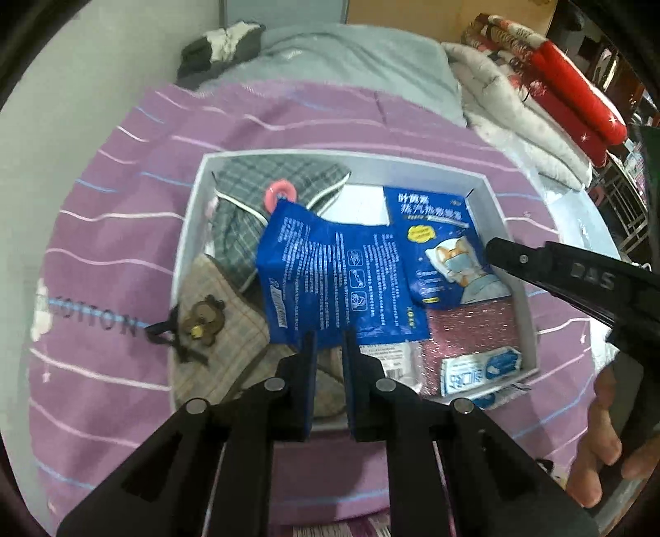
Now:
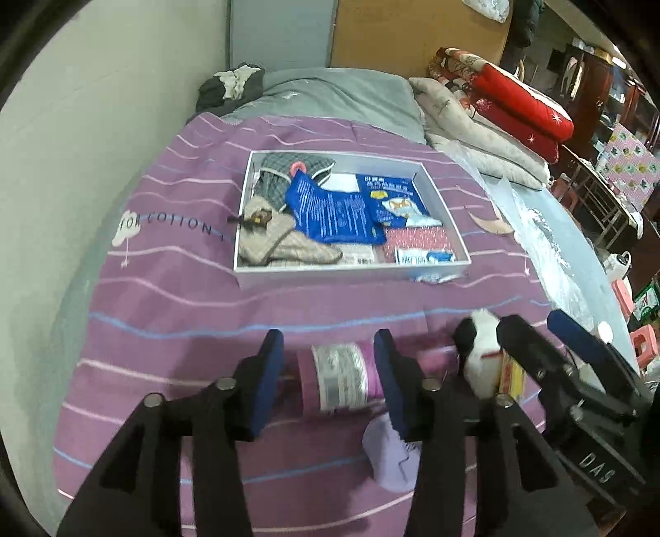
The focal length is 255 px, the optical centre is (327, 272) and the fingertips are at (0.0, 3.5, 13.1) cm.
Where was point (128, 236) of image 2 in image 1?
[42, 331]
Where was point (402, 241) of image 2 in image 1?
[454, 338]
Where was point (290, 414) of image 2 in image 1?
out of view
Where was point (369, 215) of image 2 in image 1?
[405, 279]
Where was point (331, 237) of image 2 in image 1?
[337, 335]
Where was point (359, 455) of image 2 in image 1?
out of view
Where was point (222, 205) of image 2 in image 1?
[155, 267]
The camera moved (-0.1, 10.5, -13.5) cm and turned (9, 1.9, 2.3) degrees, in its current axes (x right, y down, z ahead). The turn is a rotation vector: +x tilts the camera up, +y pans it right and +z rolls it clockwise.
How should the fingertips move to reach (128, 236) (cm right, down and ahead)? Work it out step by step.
Same point in image 1: (42, 331)
Lens distortion: too large to triangulate
Depth by eye ≈ 21.1 cm
Right of the camera ≈ -21.6 cm
Down from the camera ≈ -3.9 cm
Offset = (right, down, depth) − fingertips = (-21.6, -3.9, 21.1) − (0.0, 3.5, 13.1) = (-21.6, -7.4, 8.0) cm
Between the fingers? no
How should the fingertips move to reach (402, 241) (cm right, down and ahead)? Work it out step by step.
Same point in image 1: (454, 338)
Lens distortion: large, but it mostly cancels out here
Without the rotation = (454, 338) rotated by (-9, -1.9, -2.3) degrees = (453, 376)
Disparity in y = 376 − 241 = 135 px
Pixels from centre = 376 − 272 = 104 px
Depth = (focal length × move down − pixels from centre × move ahead) / disparity = (255 × 10.5 − 104 × (-13.5)) / 135 = (2677.5 − (-1404)) / 135 = 4081.5 / 135 = 30.2 cm
Right of the camera ≈ 9.3 cm
Down from the camera ≈ -3.8 cm
Offset = (right, down, depth) − fingertips = (9.3, -3.8, 30.2) − (0.0, 3.5, 13.1) = (9.3, -7.3, 17.1) cm
Between the fingers? no
